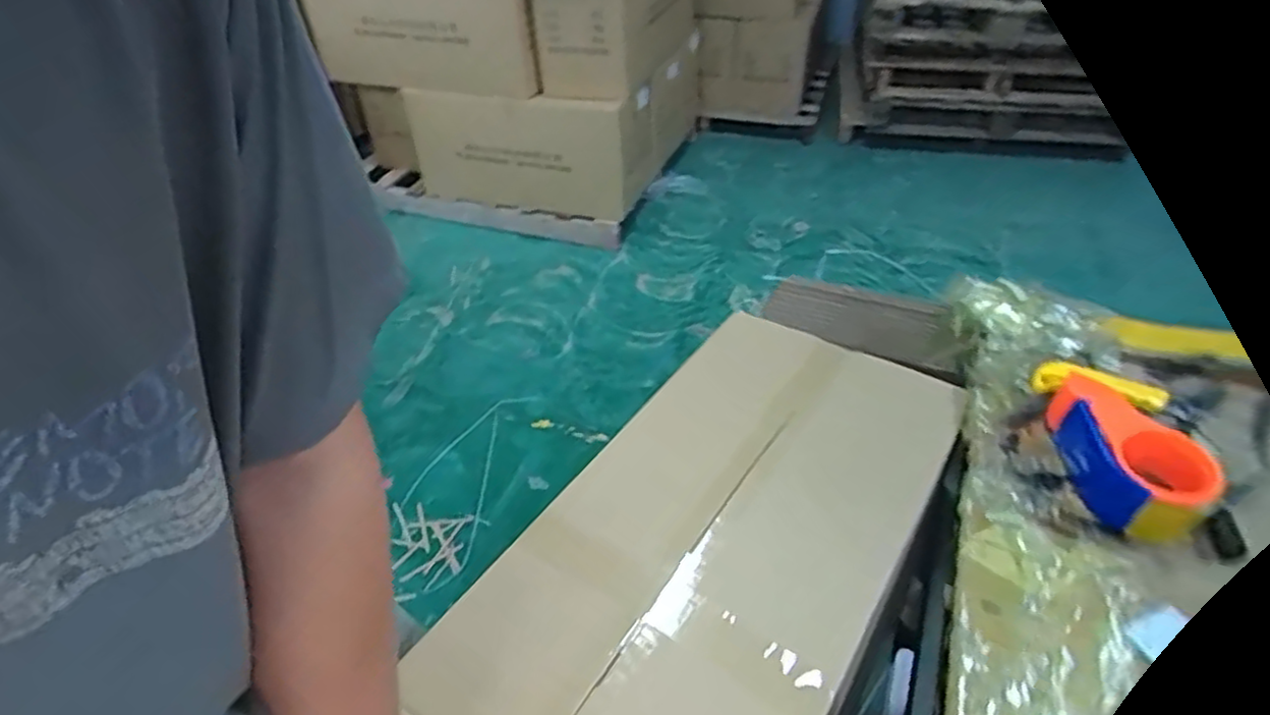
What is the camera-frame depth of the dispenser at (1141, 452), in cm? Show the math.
Edge pixels: (1053, 360), (1190, 534)
Real span parallel to the image plane ≈ 21.7 cm
Apparent span = √((1190 - 1053)² + (534 - 360)²) = 221 px
Focal length ≈ 700 px
Depth = focal length · real span / apparent span = 700 · 21.7 / 221 = 68.7 cm
